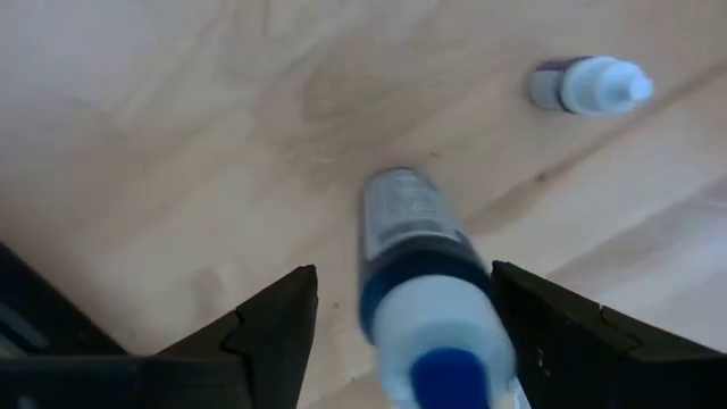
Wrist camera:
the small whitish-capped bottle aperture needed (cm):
1.8
